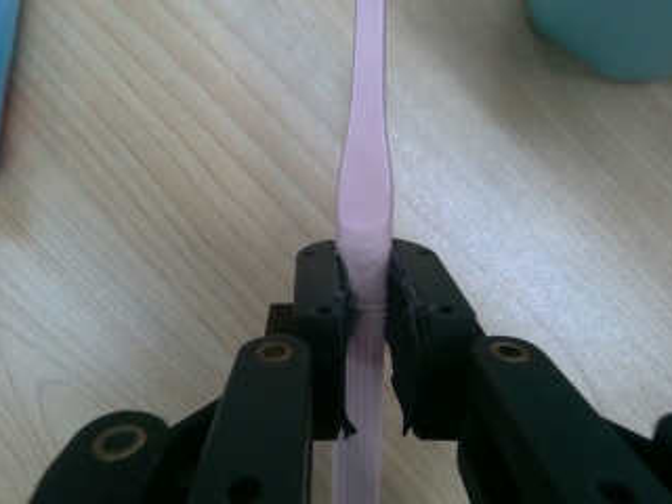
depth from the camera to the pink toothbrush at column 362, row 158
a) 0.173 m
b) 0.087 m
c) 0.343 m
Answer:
b)
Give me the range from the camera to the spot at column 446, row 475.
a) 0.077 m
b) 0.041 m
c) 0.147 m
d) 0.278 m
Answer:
c)
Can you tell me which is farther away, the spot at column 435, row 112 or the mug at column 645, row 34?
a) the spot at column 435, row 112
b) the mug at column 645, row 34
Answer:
a)
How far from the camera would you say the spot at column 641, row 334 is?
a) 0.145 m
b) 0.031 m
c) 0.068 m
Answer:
a)
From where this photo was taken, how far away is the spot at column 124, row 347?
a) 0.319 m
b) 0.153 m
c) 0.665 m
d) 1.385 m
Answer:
b)
